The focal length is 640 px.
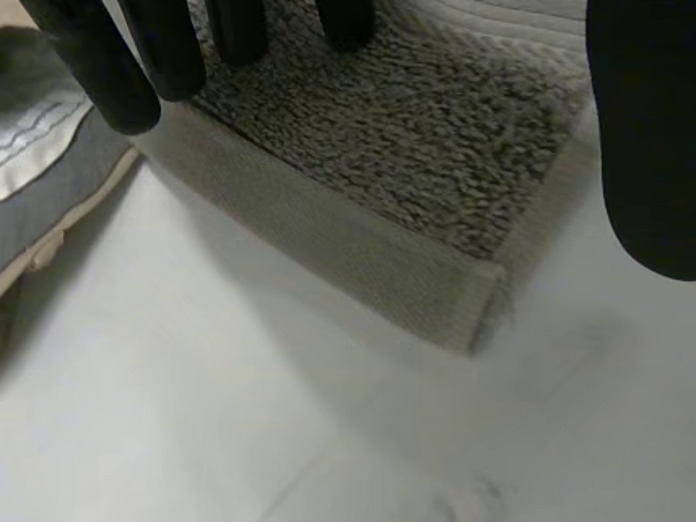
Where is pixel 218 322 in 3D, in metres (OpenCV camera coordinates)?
(-0.034, 0.016, 0.169)

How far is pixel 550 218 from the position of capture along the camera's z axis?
0.132 meters

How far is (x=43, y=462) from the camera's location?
18.0 cm

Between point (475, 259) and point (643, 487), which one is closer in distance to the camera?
point (643, 487)

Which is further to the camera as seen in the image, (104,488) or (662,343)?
(104,488)

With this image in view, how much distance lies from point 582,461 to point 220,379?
0.087m

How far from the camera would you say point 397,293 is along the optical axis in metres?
0.143

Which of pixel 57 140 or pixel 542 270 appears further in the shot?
pixel 57 140

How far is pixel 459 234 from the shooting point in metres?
0.139

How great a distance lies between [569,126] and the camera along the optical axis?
0.138m

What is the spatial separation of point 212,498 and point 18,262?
98mm

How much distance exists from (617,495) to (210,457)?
3.49 inches

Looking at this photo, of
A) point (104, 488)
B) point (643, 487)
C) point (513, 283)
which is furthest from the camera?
point (104, 488)

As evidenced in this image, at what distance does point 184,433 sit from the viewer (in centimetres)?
15.9

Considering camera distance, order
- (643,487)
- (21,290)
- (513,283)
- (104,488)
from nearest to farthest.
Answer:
1. (643,487)
2. (513,283)
3. (104,488)
4. (21,290)

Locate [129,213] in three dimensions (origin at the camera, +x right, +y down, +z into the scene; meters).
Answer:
(-0.072, -0.016, 0.207)

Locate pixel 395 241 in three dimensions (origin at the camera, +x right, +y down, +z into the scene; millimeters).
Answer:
(11, -5, 146)

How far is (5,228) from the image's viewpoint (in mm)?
205

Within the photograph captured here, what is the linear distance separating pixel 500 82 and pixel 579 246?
45mm

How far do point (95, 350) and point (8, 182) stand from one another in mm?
86

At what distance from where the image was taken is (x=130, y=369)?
0.178 metres

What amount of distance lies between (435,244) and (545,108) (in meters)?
0.040

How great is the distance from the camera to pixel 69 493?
0.562ft
